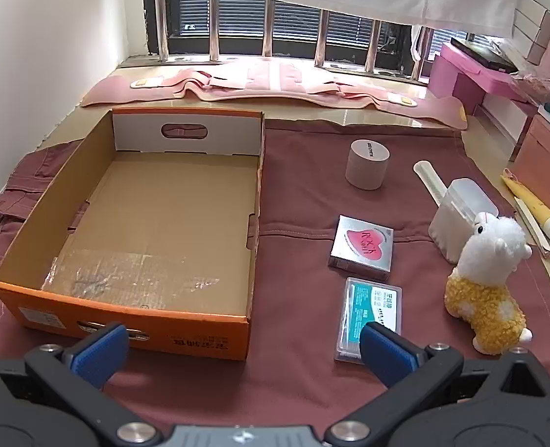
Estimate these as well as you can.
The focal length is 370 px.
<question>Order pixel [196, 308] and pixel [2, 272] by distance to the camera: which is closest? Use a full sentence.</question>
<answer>Out of pixel [196, 308] and pixel [2, 272], closest to the camera is pixel [2, 272].</answer>
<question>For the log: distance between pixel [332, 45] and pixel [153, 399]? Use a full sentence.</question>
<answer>The estimated distance from pixel [153, 399] to pixel [332, 45] is 94.7 cm.</answer>
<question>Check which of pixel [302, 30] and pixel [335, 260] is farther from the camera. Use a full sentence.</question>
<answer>As for pixel [302, 30] and pixel [335, 260], the farther away is pixel [302, 30].</answer>
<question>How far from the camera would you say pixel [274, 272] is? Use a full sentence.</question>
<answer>Measured from the camera, pixel [274, 272] is 37.8 cm away.</answer>
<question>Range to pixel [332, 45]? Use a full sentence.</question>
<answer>In camera coordinates, pixel [332, 45] has a depth of 91.9 cm.</answer>
